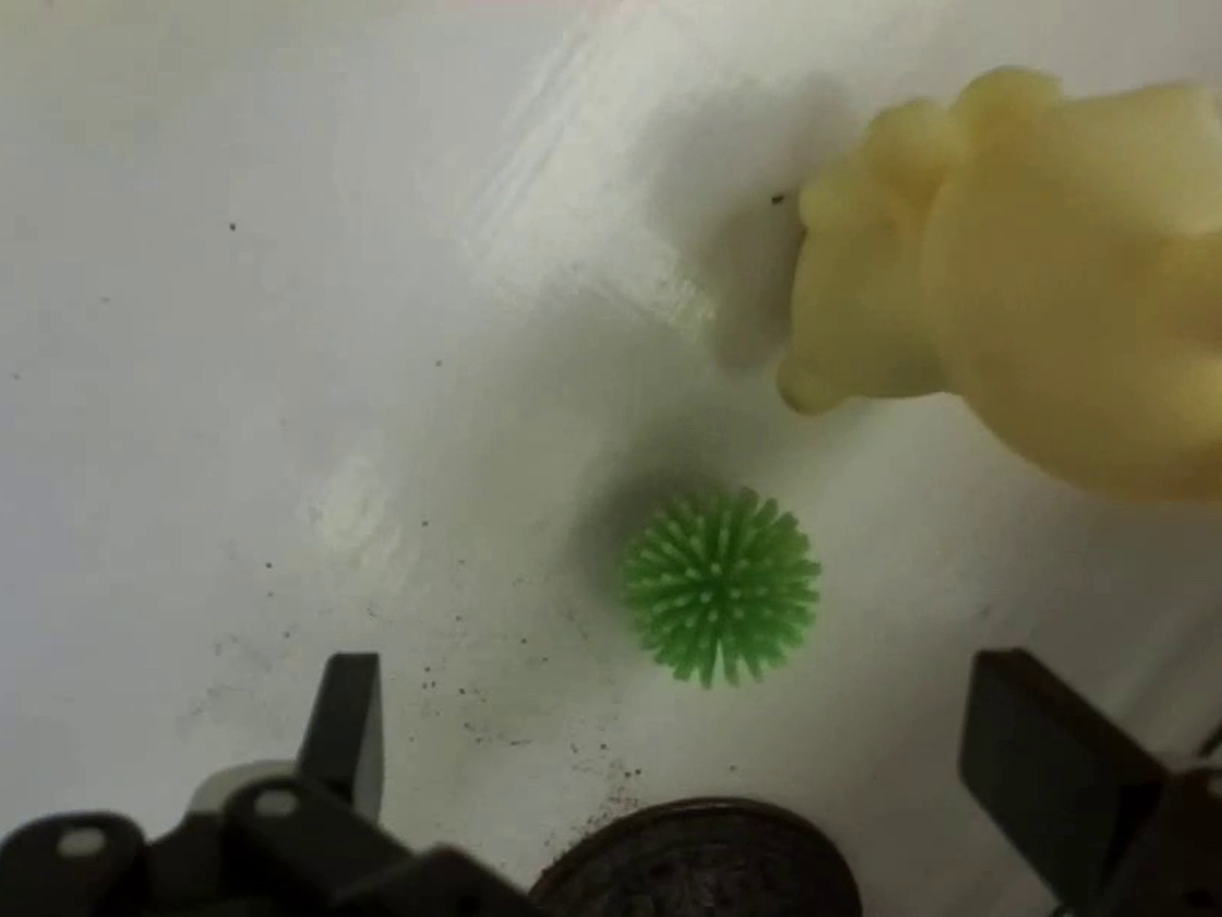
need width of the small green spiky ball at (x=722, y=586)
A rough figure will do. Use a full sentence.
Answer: The span of the small green spiky ball at (x=722, y=586) from edge to edge is 4 cm.
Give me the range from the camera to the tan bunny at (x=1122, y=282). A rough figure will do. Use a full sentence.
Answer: The tan bunny at (x=1122, y=282) is at a depth of 13 cm.
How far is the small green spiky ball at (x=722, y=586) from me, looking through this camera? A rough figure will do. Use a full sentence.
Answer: From the viewpoint of this photo, the small green spiky ball at (x=722, y=586) is 21 cm away.
